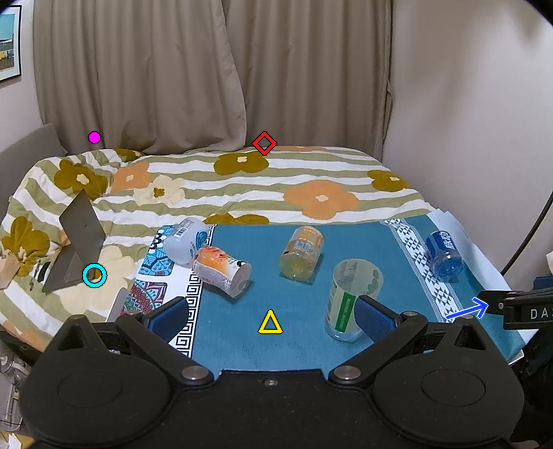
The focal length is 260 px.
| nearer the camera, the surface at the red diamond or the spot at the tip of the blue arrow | The spot at the tip of the blue arrow. |
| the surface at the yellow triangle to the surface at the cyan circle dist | 60.7 cm. |
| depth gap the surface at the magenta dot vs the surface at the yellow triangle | 89.5 cm. |
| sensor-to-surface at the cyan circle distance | 64.7 cm. |
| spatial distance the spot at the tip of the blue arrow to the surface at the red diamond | 155.8 cm. |
